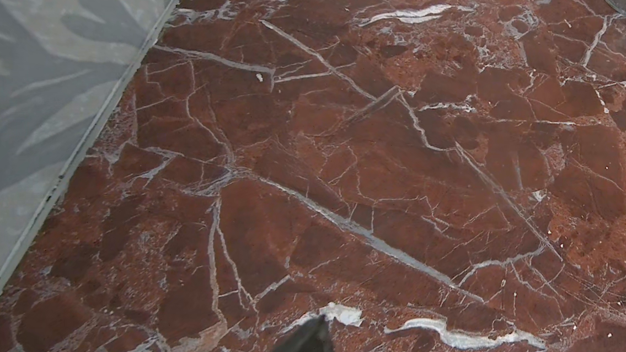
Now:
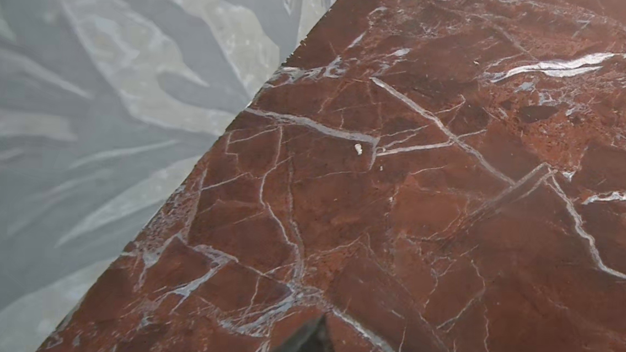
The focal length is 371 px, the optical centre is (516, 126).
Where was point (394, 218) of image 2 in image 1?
[294, 123]
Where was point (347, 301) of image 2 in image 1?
[268, 173]
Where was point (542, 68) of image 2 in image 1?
[398, 15]
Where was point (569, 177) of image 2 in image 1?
[412, 94]
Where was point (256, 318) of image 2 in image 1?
[207, 186]
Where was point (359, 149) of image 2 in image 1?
[260, 77]
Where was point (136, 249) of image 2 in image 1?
[96, 152]
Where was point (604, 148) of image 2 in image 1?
[436, 75]
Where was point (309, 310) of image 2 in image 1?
[244, 179]
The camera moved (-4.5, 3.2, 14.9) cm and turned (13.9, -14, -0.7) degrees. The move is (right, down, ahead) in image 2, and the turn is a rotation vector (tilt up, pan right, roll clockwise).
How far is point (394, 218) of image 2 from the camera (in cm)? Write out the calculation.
Same point in image 1: (294, 123)
Lens distortion: small
Without the rotation = (294, 123) rotated by (-13.9, 14, 0.7) degrees = (399, 209)
Parallax in y = 209 - 218 = -9 px, too small to triangulate
Estimated depth ~ 21.5 cm
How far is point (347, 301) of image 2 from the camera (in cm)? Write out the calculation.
Same point in image 1: (268, 173)
Lens distortion: small, but non-square pixels can throw off triangulation
Estimated depth ~ 18.9 cm
